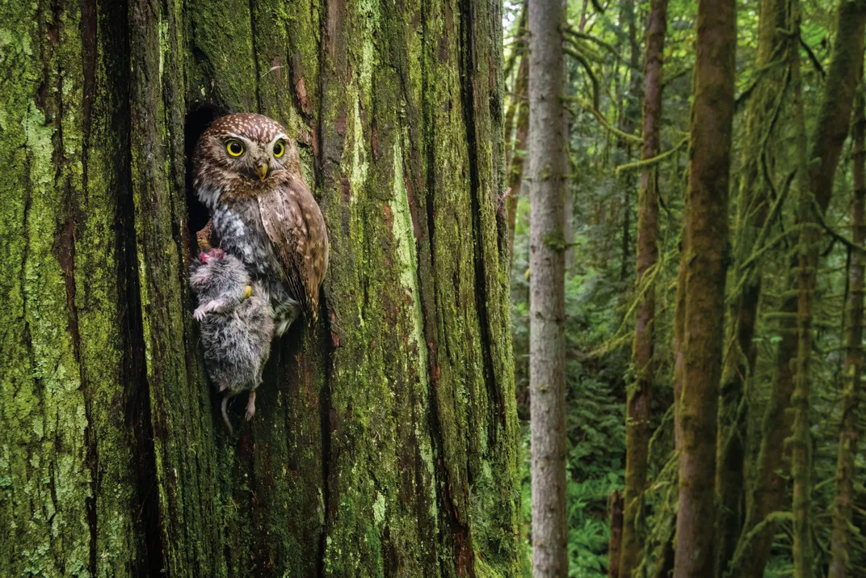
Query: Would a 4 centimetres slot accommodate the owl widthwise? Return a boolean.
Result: False
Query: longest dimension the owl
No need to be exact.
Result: Approx. 16 centimetres
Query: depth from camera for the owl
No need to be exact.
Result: Approx. 45 centimetres
